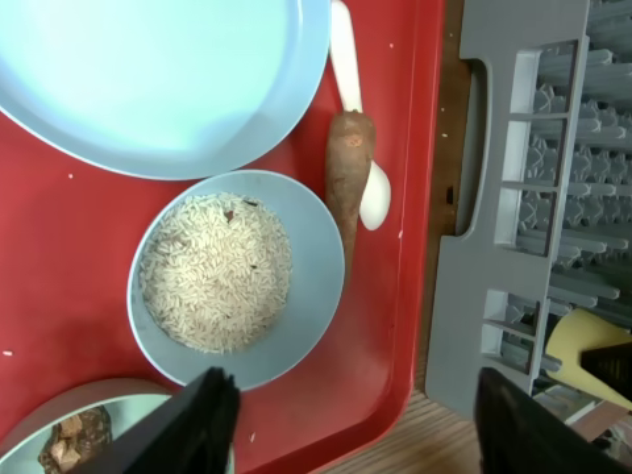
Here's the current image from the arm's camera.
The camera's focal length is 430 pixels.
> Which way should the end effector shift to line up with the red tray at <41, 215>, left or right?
Left
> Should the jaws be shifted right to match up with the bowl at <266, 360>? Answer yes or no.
No
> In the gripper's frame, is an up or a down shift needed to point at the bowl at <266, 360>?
Down
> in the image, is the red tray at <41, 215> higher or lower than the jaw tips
Higher
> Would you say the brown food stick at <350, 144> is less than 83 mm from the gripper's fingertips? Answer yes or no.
No
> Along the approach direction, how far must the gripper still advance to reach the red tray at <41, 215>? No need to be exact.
0.11 m
